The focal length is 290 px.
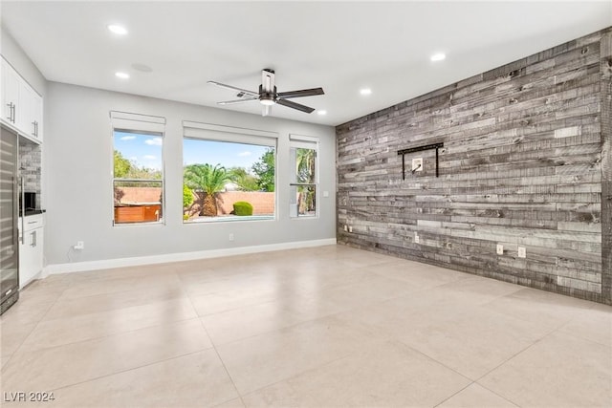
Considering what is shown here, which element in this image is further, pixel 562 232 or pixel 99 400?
pixel 562 232

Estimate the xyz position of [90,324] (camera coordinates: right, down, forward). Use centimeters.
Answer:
(-188, 105, 253)

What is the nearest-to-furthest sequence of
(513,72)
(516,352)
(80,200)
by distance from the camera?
1. (516,352)
2. (513,72)
3. (80,200)

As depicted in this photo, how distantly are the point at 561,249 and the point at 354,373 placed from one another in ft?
9.98

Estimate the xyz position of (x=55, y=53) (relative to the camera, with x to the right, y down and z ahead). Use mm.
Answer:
(-2934, -1773, 3396)

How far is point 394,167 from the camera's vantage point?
5.43 meters

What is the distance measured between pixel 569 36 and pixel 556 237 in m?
2.19

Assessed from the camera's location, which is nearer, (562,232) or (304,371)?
(304,371)

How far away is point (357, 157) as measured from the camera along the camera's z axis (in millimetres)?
6301

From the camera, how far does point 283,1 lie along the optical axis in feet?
8.27

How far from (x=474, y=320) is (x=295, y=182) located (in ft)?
14.7

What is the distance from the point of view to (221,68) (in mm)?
3783

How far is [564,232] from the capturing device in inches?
129

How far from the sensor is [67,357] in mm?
1994

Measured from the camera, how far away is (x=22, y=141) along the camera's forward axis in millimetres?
3682

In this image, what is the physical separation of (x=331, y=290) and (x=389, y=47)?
2898 millimetres

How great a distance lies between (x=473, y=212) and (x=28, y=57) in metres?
6.08

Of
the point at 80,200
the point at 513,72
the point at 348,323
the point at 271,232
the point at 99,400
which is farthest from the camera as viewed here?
the point at 271,232

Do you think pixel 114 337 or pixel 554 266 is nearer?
pixel 114 337

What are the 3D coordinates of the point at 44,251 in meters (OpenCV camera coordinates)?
(-3.75, 0.69, 4.16)

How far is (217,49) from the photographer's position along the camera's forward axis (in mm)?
3309

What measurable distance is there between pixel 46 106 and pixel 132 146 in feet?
3.80

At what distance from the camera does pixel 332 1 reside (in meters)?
2.53
